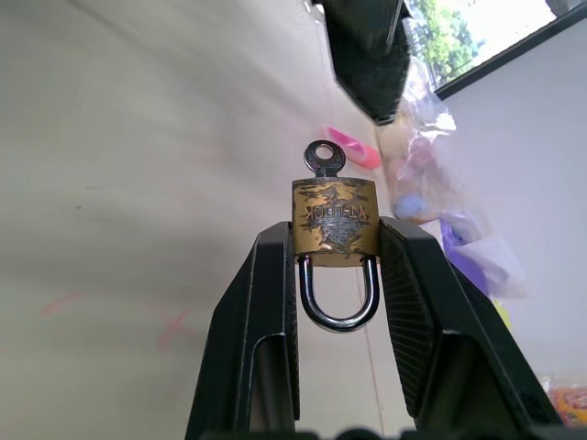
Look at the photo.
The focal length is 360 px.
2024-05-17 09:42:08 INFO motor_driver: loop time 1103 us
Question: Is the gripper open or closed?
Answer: Closed on an object.

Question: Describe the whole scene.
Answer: Two black gripper fingers hold a scuffed brass padlock, with its shackle pointing toward the bottom of the photo and a key in its other end. Behind it is a pale surface with a few faint pink marks, a bright pink object and some clear plastic bags along the right side. A window with green leaves outside is at the top right.

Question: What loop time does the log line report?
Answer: 1103 us

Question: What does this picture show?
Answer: A small, worn padlock with a key in it is held between two black gripper fingers above a pale surface.

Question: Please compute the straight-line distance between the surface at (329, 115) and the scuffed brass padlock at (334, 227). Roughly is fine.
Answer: 16 inches

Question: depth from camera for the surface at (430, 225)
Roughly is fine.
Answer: 17 inches

